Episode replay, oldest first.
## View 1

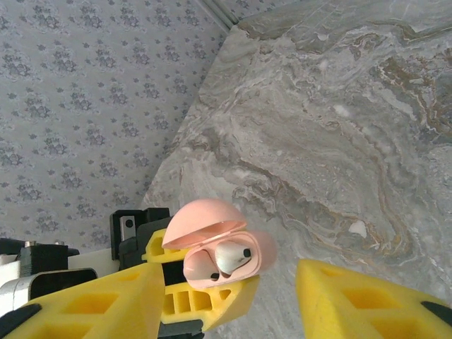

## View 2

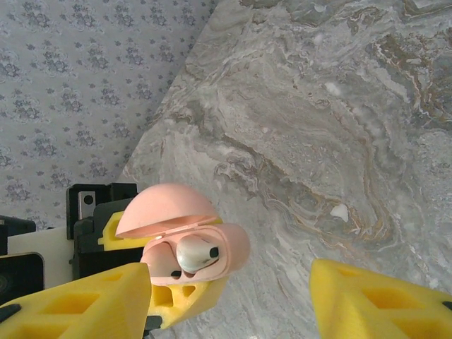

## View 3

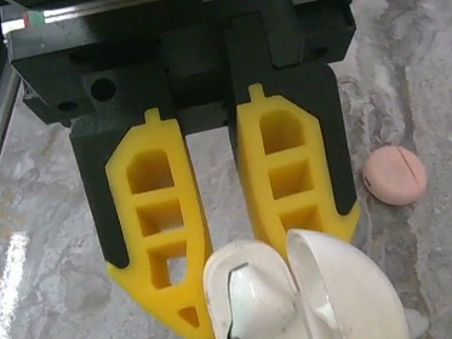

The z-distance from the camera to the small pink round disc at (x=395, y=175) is 36 cm.
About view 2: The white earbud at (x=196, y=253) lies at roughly 10 cm from the camera.
